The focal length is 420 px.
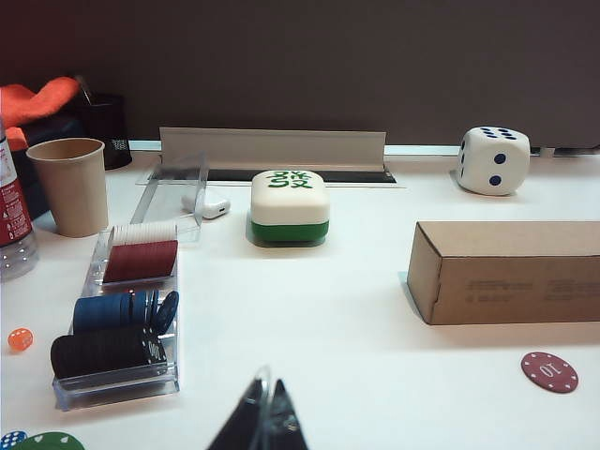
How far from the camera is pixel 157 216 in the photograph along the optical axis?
1.729 feet

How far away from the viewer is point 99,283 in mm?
382

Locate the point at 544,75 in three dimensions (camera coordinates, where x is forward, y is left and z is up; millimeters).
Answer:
(708, -391, 250)

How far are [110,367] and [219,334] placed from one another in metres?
0.09

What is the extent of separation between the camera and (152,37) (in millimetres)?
644

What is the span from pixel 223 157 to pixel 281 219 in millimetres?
299

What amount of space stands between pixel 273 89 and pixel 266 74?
0.03 metres

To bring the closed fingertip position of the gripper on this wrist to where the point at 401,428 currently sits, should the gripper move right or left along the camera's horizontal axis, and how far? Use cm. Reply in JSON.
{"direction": "right", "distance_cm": 6.9}

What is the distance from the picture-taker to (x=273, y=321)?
36.1 centimetres

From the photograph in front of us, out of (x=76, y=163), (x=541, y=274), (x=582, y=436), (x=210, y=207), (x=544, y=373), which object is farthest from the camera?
(x=210, y=207)

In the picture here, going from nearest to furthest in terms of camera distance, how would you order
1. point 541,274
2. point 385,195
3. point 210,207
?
point 541,274 → point 210,207 → point 385,195

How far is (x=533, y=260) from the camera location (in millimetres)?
342

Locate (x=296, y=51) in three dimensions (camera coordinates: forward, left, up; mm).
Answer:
(666, 18, 273)

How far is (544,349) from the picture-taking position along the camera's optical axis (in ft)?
1.12

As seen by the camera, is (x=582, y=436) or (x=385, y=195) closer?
(x=582, y=436)

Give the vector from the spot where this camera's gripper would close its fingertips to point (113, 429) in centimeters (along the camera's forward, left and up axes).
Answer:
(17.1, 11.2, -8.9)

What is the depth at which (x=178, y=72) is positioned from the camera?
673mm

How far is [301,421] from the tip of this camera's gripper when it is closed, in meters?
0.20

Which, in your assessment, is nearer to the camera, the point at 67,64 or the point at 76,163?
the point at 76,163

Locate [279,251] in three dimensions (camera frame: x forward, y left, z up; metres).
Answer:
(0.461, 0.031, -0.028)

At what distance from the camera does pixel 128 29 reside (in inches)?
25.07

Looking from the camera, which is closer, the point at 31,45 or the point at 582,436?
the point at 582,436

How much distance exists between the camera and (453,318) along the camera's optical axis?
14.26 inches

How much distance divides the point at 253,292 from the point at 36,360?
17.4 centimetres

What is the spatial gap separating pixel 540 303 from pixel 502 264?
0.188 ft

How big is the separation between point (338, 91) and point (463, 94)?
0.21 metres

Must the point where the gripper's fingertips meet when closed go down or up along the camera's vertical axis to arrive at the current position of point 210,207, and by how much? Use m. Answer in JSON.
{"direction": "up", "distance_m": 0.060}
